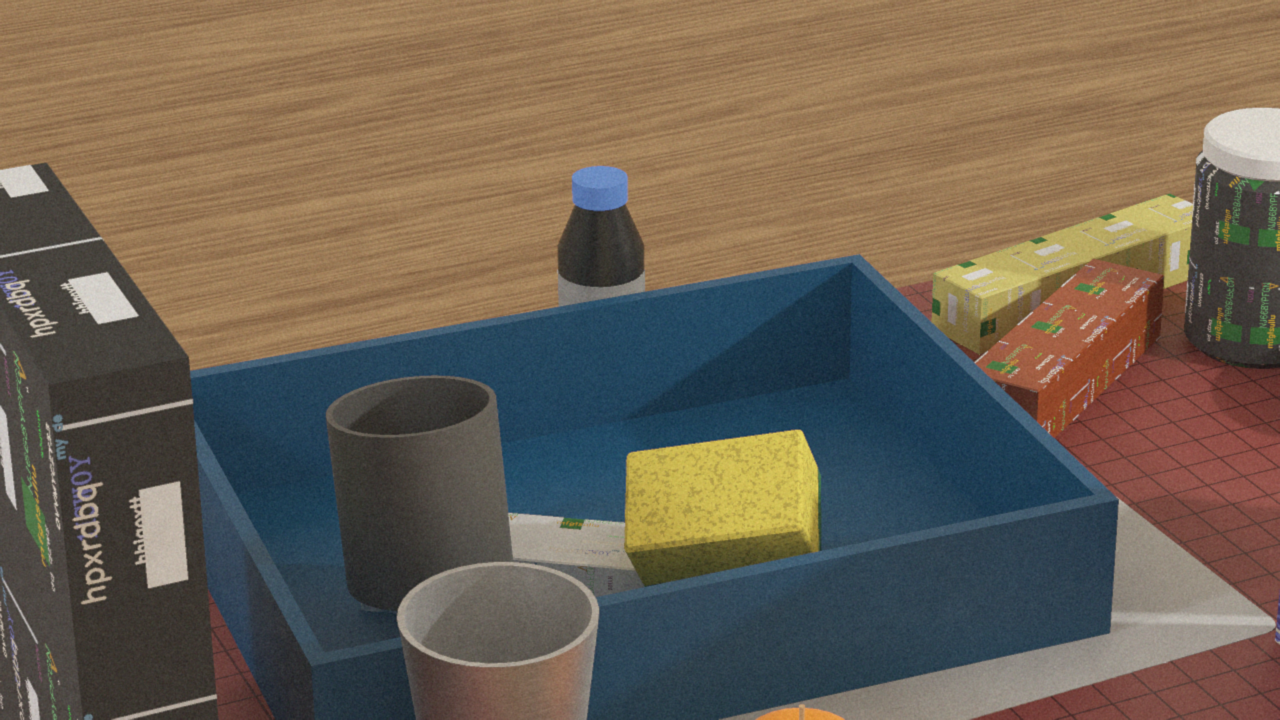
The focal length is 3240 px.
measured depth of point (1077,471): 1.58 m
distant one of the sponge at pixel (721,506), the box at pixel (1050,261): the box
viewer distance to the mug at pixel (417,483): 1.49 m
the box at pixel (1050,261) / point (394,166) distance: 2.33 m
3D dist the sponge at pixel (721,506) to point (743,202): 2.51 m
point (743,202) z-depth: 4.03 m
